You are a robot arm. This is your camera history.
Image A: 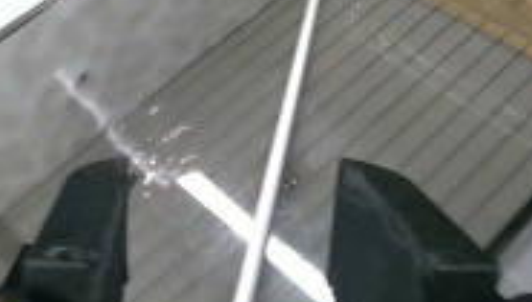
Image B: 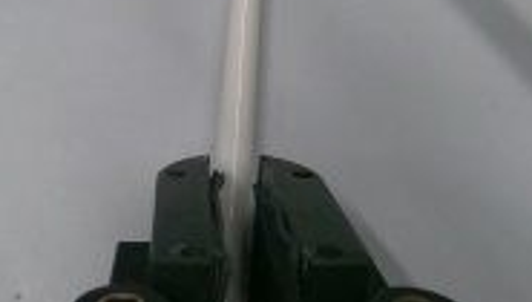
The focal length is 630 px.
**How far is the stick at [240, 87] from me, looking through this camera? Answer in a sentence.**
The camera is 0.12 m from the stick at [240, 87].

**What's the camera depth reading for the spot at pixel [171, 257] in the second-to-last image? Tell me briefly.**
0.23 m, roughly.

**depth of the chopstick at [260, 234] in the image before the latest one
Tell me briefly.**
Close to 0.23 m.

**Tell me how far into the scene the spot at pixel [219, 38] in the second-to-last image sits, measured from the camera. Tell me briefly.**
0.29 m.

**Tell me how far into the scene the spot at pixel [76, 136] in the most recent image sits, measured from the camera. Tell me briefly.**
Approximately 0.12 m.

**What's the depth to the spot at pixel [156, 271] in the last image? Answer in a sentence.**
It's 0.07 m away.

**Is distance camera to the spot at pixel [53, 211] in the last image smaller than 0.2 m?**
yes

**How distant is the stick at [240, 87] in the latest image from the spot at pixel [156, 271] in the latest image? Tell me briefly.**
Looks like 0.06 m.

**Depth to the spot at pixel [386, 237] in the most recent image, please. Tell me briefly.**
Around 0.12 m.

